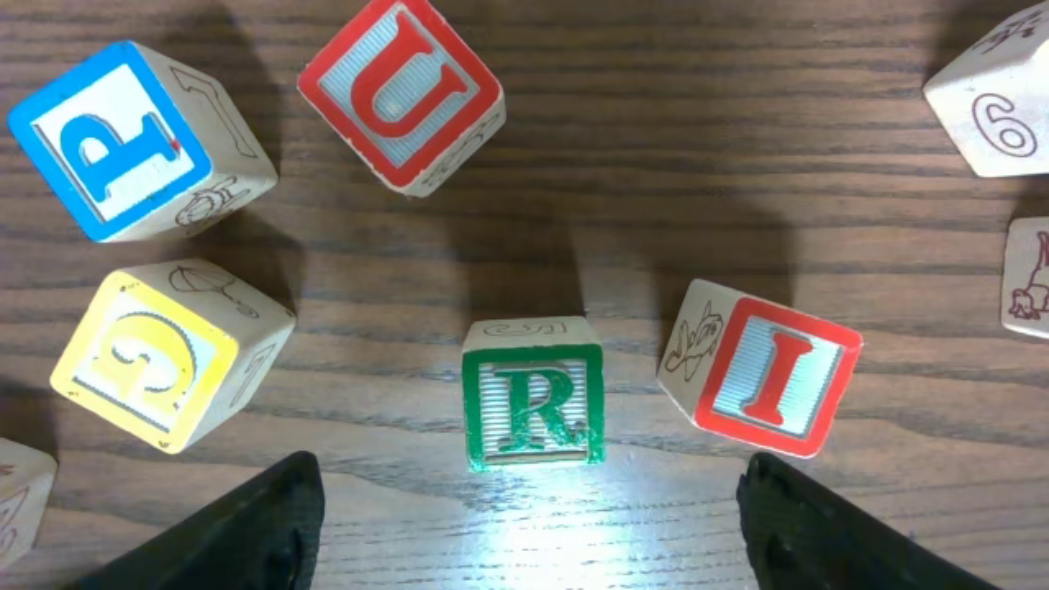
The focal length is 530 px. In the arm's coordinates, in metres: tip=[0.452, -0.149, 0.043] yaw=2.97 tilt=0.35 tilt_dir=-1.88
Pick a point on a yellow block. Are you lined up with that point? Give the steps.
Yellow block: pixel (148, 359)
Going straight down, the gripper lands at: (519, 448)
Offset right in the picture ≈ -0.076 m
Offset up in the picture ≈ 0.018 m
Picture right, in the arm's axes = (cos(yaw), sin(yaw)) = (cos(2.97), sin(2.97)) = (-0.985, 0.171)
Picture up, in the arm's axes = (-sin(yaw), cos(yaw)) = (-0.171, -0.985)
Move = offset right × picture right + offset up × picture up = -0.076 × (-0.985, 0.171) + 0.018 × (-0.171, -0.985) = (0.072, -0.031) m
New position = tip + move = (0.452, -0.149) + (0.072, -0.031) = (0.524, -0.180) m
Length of the move = √(0.072² + (-0.031)²) = 0.078 m
Lined up (within 0.02 m)? 0.078 ≥ 0.02, so no
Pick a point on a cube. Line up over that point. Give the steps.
Cube: pixel (181, 336)
Going straight down, the gripper lands at: (519, 448)
Offset right in the picture ≈ -0.070 m
Offset up in the picture ≈ 0.023 m
Picture right, in the arm's axes = (cos(yaw), sin(yaw)) = (cos(2.97), sin(2.97)) = (-0.985, 0.171)
Picture up, in the arm's axes = (-sin(yaw), cos(yaw)) = (-0.171, -0.985)
Move = offset right × picture right + offset up × picture up = -0.070 × (-0.985, 0.171) + 0.023 × (-0.171, -0.985) = (0.065, -0.035) m
New position = tip + move = (0.452, -0.149) + (0.065, -0.035) = (0.517, -0.184) m
Length of the move = √(0.065² + (-0.035)²) = 0.074 m
Already lined up (within 0.02 m)? 0.074 ≥ 0.02, so no
